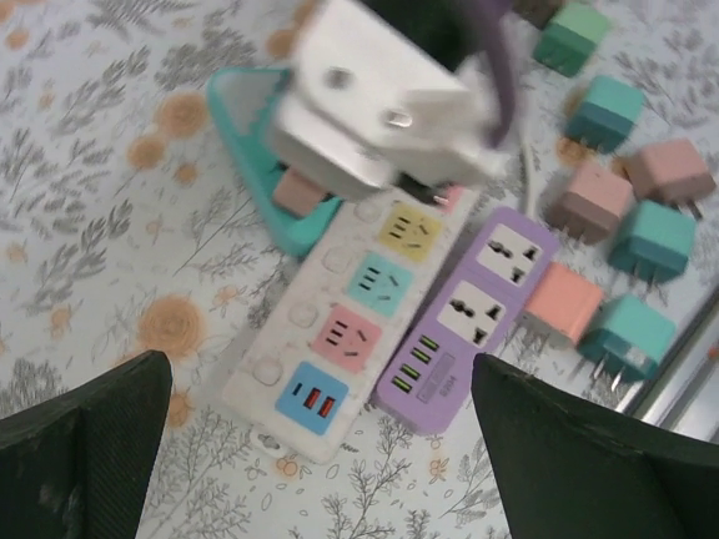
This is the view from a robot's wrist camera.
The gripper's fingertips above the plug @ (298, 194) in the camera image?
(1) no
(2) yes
1
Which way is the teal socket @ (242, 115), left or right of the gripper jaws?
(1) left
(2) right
1
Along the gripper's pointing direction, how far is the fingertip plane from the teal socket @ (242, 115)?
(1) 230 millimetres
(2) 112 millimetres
1
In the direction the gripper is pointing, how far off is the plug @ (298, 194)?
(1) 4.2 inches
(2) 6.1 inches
2
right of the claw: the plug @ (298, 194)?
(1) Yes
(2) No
2
